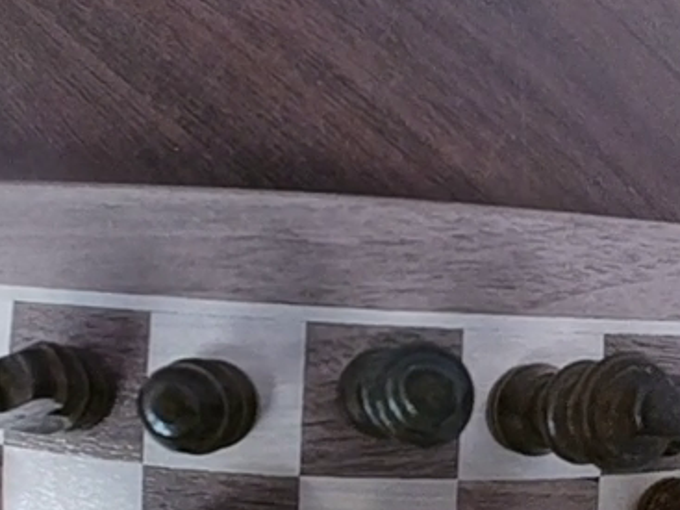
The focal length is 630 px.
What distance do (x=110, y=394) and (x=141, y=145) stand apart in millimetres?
66

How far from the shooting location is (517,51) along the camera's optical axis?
0.162m

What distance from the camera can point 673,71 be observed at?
16.4 cm

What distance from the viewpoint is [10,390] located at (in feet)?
0.264

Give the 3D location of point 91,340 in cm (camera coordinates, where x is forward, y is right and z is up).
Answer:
(11.7, -4.9, -1.7)

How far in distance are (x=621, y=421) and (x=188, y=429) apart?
0.054 meters

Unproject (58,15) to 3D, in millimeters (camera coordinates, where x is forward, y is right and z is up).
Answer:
(158, -80, 68)

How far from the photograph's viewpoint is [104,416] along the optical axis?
4.45 inches

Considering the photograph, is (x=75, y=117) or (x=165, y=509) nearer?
(x=165, y=509)

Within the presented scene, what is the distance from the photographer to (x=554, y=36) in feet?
0.537

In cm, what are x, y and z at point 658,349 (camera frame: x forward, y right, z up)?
(12.3, 6.9, -2.0)

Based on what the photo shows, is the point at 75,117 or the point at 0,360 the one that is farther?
the point at 75,117

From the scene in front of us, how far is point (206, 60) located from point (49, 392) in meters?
0.101

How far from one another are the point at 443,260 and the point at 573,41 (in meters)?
0.086

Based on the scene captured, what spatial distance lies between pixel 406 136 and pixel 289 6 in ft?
0.159

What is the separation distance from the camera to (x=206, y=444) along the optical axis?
8.3cm

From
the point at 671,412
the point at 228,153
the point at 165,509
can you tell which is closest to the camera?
the point at 671,412

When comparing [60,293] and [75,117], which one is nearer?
[60,293]

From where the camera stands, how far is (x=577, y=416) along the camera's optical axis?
0.079 metres

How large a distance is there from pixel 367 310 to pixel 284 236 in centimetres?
2.2

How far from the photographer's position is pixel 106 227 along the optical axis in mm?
122

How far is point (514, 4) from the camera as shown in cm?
16.5

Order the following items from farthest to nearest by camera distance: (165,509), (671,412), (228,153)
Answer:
1. (228,153)
2. (165,509)
3. (671,412)
